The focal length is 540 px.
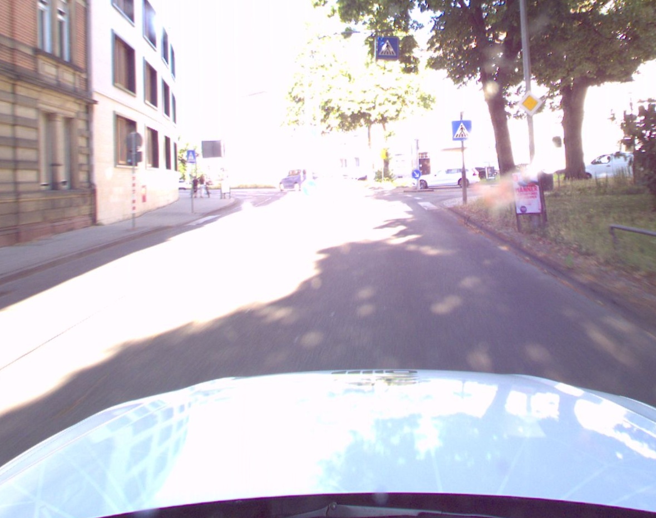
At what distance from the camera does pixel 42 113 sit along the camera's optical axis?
15.4 metres

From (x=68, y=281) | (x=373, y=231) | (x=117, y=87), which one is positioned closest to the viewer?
(x=68, y=281)

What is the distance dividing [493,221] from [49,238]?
11483 mm

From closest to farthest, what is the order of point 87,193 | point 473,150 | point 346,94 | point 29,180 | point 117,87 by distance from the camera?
1. point 29,180
2. point 87,193
3. point 117,87
4. point 346,94
5. point 473,150

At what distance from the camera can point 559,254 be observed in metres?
8.19

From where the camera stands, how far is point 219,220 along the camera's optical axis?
20212 mm

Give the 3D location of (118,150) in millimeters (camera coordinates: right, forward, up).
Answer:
(-8032, 21168, 4216)

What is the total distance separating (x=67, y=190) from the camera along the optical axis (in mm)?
16397

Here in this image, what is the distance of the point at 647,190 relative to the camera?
1010 centimetres

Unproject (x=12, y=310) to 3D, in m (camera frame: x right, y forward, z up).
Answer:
(-3.89, 7.23, -0.58)

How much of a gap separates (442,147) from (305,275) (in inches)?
2141

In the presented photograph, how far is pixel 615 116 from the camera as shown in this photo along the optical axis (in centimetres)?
1110

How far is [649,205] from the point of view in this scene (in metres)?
10.9

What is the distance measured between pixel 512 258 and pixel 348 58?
4022cm

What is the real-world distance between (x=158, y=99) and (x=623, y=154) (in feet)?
76.1

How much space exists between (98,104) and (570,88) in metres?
19.2

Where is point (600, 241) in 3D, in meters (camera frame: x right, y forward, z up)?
(4.28, 8.23, 0.27)

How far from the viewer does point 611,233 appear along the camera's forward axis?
25.5 ft

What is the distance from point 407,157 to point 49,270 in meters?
57.2

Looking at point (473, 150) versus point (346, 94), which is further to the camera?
point (473, 150)

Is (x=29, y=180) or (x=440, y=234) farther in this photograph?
(x=29, y=180)

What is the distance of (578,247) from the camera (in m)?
8.32

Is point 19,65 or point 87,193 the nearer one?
point 19,65
